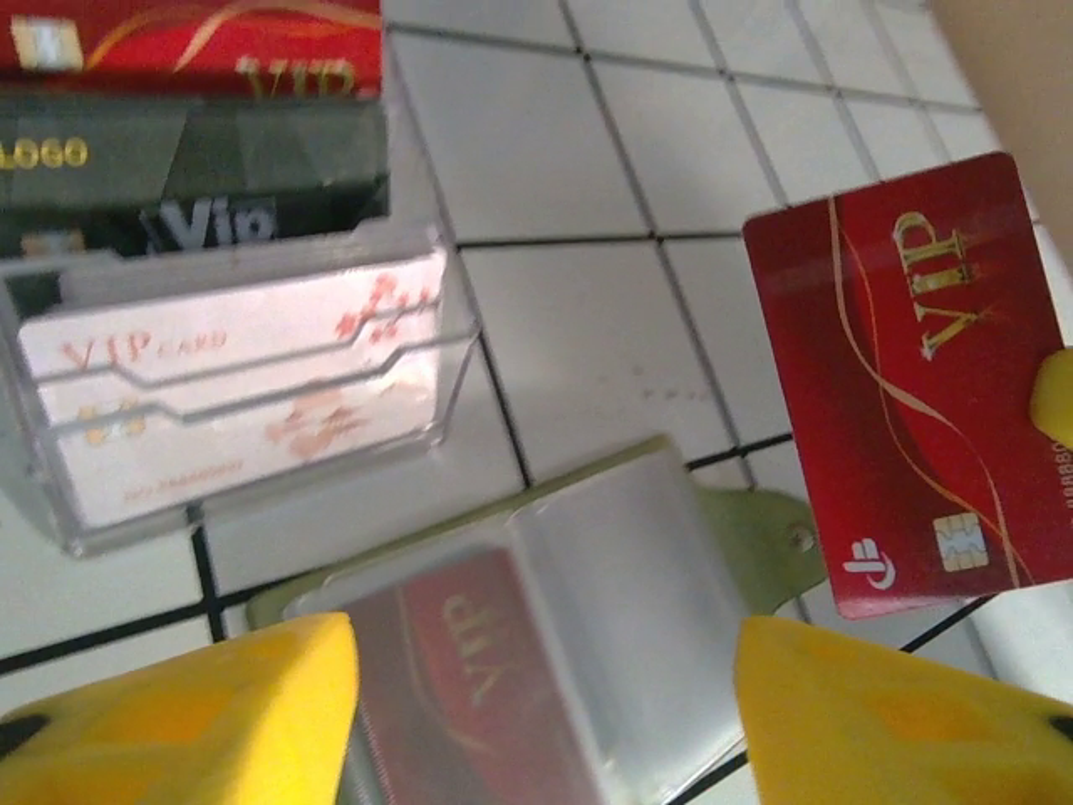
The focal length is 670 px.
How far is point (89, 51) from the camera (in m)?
0.14
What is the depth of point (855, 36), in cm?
45.9
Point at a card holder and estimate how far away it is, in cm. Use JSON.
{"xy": [185, 384], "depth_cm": 14.9}
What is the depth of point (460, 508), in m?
0.21
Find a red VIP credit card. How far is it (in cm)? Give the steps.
Position in the image: (902, 289)
Endpoints: (877, 186), (979, 593)
Size in the image = sqrt((979 - 877)**2 + (593 - 186)**2) = 420 px
Real size ~ 8.4 cm
Depth = focal length * real size / size in the image = 670 * 8.4 / 420 = 13.4 cm
